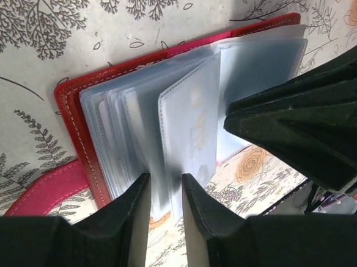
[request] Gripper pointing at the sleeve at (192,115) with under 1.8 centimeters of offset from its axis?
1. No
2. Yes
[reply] 1
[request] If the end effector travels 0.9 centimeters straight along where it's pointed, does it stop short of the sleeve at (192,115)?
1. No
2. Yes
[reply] 2
